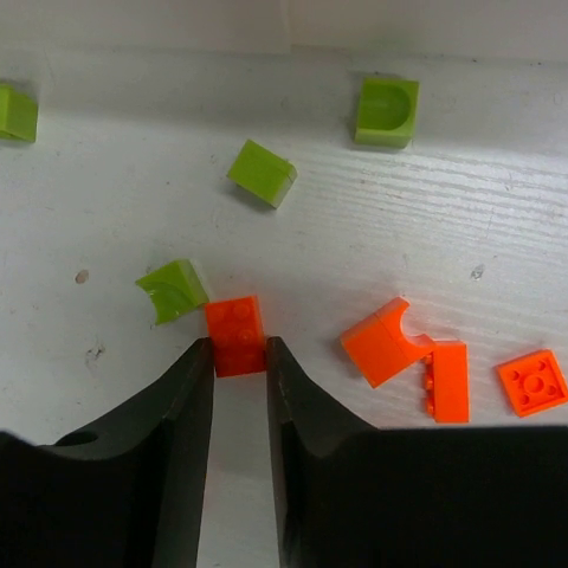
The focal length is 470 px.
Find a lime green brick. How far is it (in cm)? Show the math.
Position in the image: (174, 289)
Edge pixels: (151, 301), (198, 278)
Size in pixels = sqrt((198 - 151)**2 + (301 - 278)**2) = 52 px
Real size ~ 1.7 cm
Depth = focal length * real size / size in pixels = 470 * 1.7 / 52 = 15.4 cm
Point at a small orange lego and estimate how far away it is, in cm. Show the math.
Position in the image: (531, 378)
Edge pixels: (506, 393), (561, 372)
Size in pixels = sqrt((561 - 506)**2 + (393 - 372)**2) = 59 px
Real size ~ 1.6 cm
Depth = focal length * real size / size in pixels = 470 * 1.6 / 59 = 12.7 cm
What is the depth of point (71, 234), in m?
0.161
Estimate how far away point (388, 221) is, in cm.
14.5
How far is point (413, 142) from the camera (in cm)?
14.2
